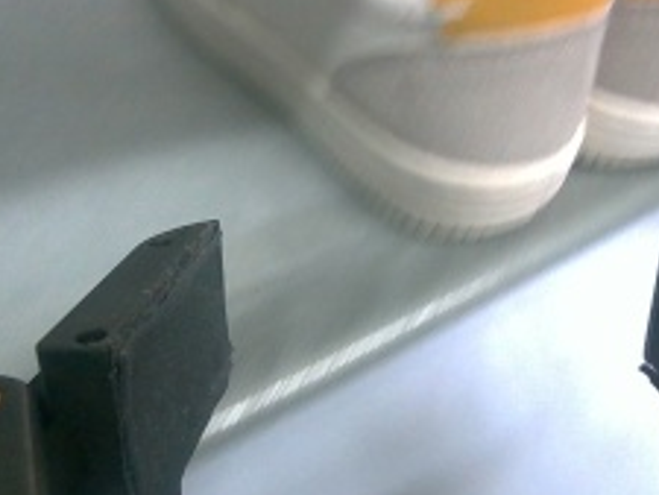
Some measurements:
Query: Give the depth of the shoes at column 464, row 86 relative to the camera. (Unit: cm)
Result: It's about 13.0 cm away.
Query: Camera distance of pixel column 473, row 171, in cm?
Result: That's 14.3 cm.
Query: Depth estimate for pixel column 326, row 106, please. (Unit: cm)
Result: Somewhere near 15.8 cm.
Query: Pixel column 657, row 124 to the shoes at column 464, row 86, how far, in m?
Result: The distance is about 0.073 m.
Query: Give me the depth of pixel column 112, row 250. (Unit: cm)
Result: I'd estimate 14.3 cm.
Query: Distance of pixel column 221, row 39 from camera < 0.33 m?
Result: yep
